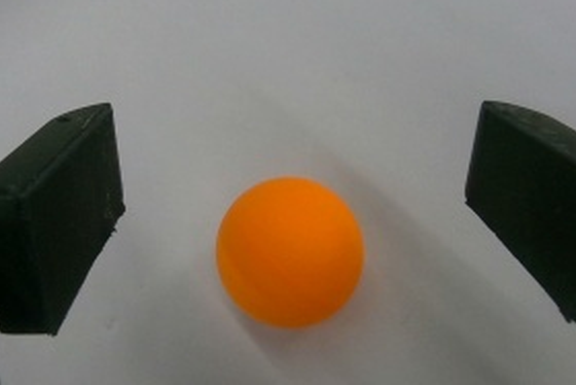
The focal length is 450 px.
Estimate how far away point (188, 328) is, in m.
0.138
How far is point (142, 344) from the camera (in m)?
0.138
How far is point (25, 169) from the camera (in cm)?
7.2
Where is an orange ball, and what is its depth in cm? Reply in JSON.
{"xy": [291, 252], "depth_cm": 11.3}
